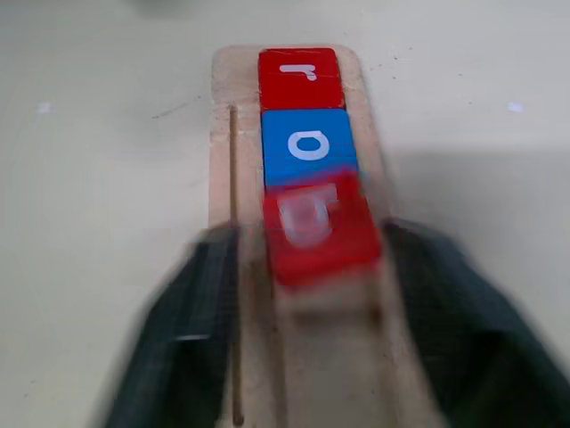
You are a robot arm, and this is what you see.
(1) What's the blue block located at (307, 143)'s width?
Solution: Just about 3.1 cm.
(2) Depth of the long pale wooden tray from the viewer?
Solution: 9.7 cm or so.
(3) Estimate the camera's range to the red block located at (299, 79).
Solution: It's roughly 13.7 cm from the lens.
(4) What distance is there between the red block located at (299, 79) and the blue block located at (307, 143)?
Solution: It comes to 3.1 cm.
